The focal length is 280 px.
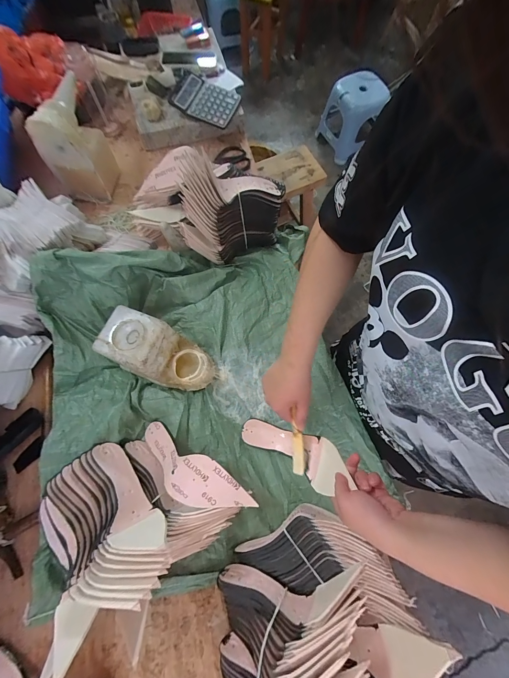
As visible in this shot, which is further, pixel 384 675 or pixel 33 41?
pixel 33 41

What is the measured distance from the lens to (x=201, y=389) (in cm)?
59.2

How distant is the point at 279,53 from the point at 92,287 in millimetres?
1956

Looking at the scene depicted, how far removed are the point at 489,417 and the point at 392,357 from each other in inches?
3.50

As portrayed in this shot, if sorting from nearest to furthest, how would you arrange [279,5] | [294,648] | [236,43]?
[294,648], [279,5], [236,43]

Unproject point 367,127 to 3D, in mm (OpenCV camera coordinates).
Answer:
(588, -1097, 1445)

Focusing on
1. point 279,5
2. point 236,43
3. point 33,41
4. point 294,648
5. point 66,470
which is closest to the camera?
point 294,648

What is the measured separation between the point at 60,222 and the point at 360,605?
815 millimetres

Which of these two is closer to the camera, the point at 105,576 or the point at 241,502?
the point at 105,576

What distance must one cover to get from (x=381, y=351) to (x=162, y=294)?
0.480 meters

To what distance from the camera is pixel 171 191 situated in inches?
23.39

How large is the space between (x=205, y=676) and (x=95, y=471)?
1.258 ft

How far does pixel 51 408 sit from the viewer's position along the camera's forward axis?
0.571 metres

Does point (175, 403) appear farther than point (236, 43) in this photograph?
No

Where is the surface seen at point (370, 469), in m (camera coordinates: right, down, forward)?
(0.230, 0.260, 0.553)

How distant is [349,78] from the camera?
1.323 metres

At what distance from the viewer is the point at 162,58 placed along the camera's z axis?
77.3 cm

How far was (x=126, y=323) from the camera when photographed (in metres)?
0.524

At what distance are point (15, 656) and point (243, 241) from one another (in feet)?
2.830

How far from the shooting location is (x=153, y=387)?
1.932 feet

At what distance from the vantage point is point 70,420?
1.762ft

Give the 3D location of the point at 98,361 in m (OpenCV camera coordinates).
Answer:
(-0.331, 0.048, 0.589)

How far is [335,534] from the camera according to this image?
1.536 ft
